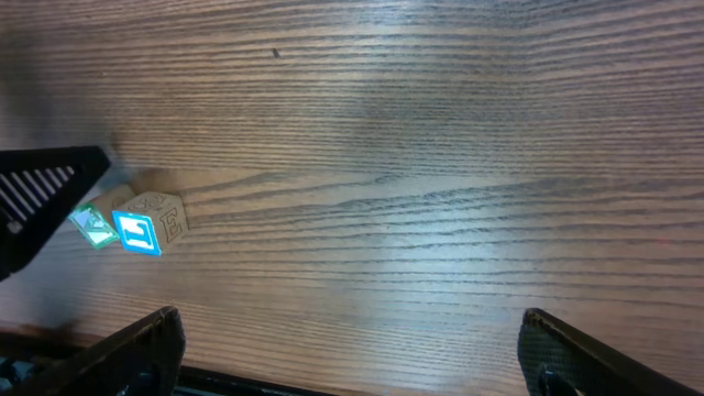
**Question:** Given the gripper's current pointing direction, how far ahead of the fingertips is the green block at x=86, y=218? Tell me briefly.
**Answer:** 13.4 cm or so.

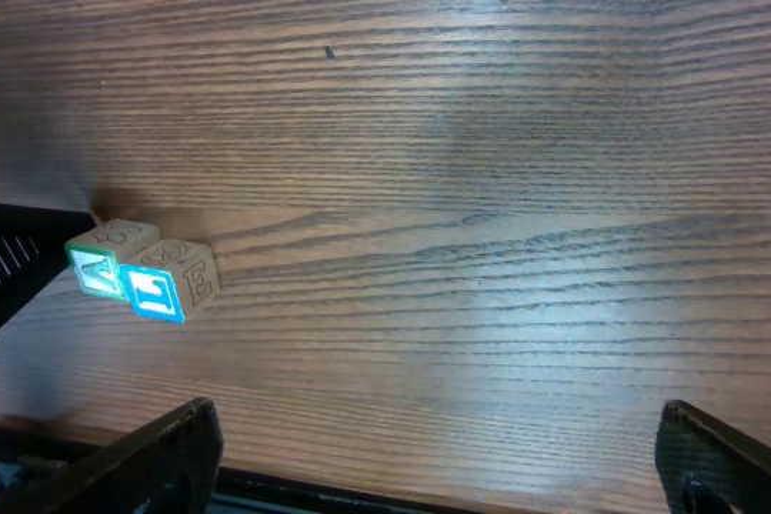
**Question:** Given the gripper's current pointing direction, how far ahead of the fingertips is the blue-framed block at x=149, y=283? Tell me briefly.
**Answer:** 12.5 cm or so.

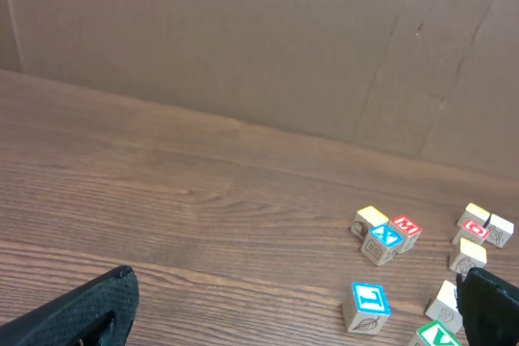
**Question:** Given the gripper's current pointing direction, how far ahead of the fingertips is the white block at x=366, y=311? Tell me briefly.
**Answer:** 11.0 cm or so.

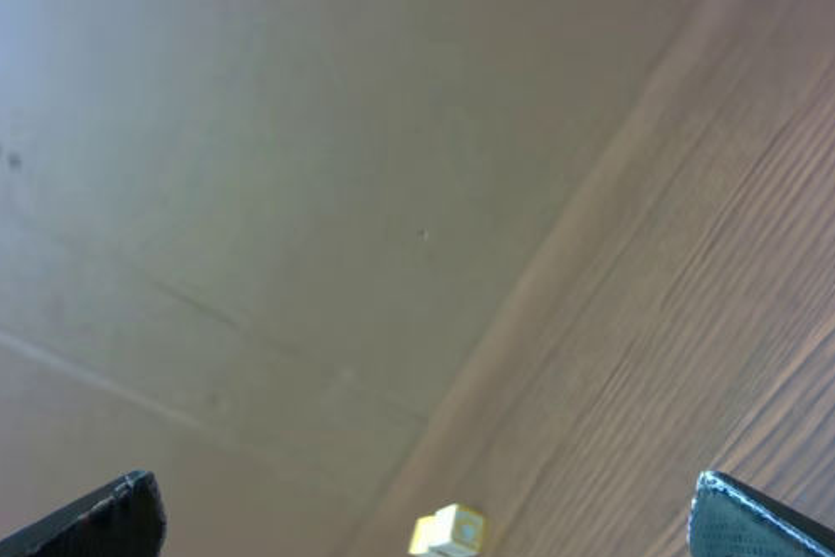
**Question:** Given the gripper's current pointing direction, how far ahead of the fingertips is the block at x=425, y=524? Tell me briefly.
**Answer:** 26.9 cm or so.

